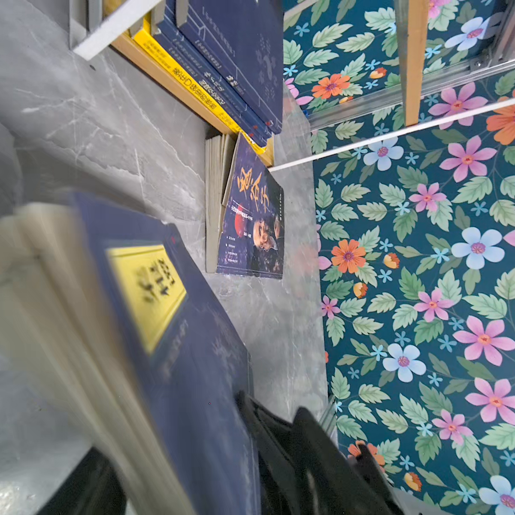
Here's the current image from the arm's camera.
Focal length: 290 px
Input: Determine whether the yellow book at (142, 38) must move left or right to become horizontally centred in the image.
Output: right
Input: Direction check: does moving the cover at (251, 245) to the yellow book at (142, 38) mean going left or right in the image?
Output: left
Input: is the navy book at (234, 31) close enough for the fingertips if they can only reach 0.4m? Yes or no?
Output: yes
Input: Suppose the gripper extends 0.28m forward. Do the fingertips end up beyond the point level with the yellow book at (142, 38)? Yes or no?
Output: yes
